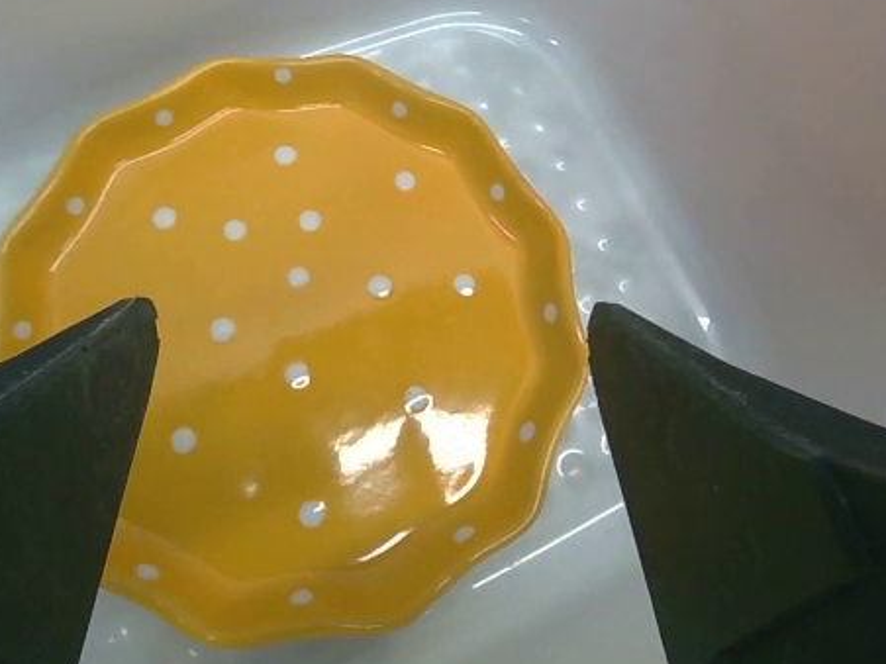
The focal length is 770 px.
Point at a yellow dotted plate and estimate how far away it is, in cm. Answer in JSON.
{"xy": [347, 259], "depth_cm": 27.1}
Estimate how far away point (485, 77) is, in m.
0.310
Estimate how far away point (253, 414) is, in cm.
25.2
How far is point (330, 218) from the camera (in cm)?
27.5
